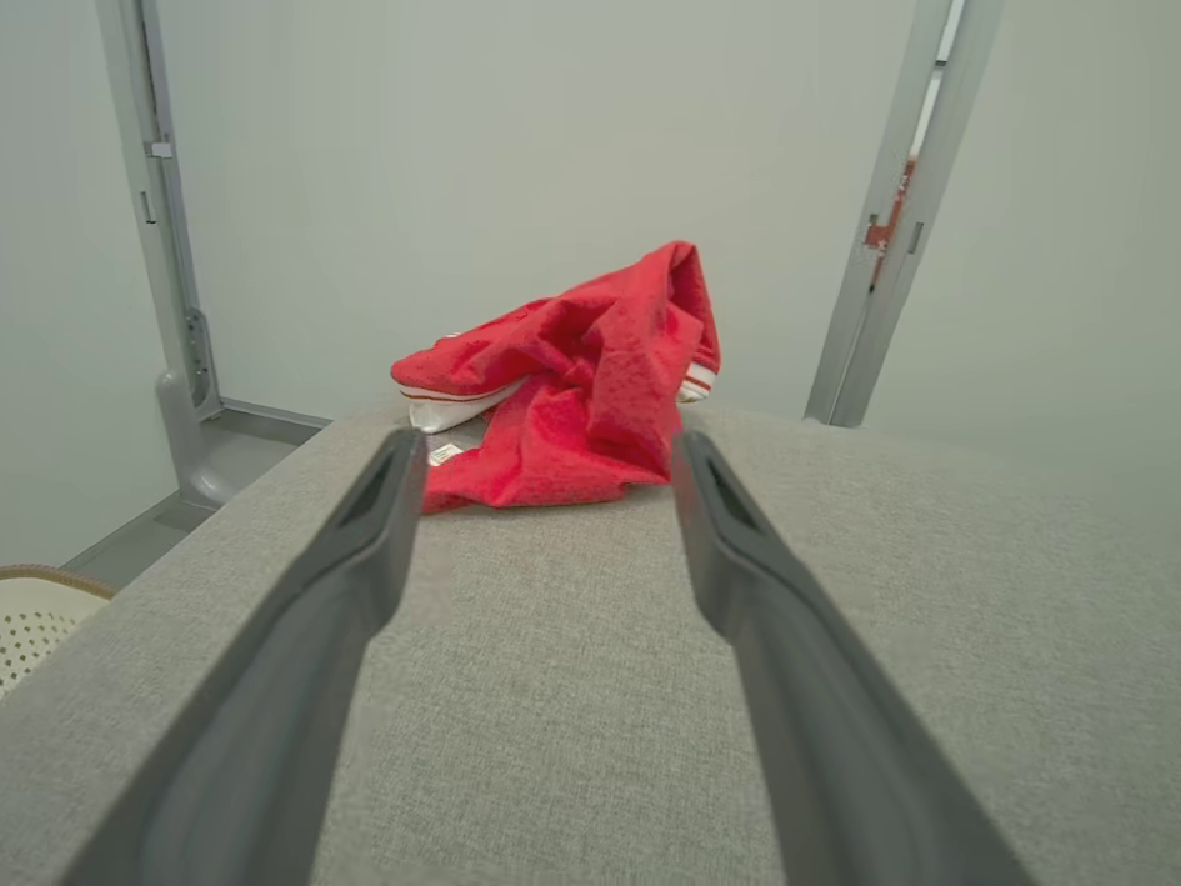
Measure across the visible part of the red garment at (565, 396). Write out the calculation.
Actual span ≈ 12.6 cm
Endpoints: (534, 301), (601, 501)
Apparent span = √((601 - 534)² + (501 - 301)²) = 211 px
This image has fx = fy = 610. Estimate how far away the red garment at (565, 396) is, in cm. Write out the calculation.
Distance = focal length · actual span / apparent span = 610 · 12.6 / 211 = 36.4 cm
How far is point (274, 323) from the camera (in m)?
0.987
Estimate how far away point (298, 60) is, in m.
0.792
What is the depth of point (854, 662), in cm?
6.4
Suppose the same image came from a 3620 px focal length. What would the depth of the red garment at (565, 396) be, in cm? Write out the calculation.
Distance = focal length · actual span / apparent span = 3620 · 12.6 / 211 = 216.2 cm
